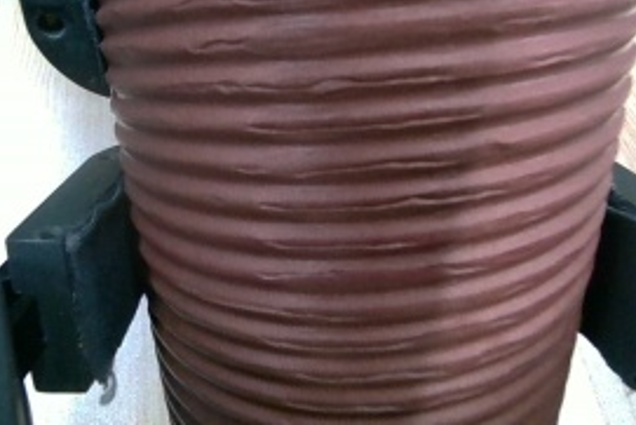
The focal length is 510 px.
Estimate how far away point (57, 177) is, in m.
0.187
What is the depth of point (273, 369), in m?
0.061
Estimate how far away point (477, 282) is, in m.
0.058
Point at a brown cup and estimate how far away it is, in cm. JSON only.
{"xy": [371, 17], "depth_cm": 4.8}
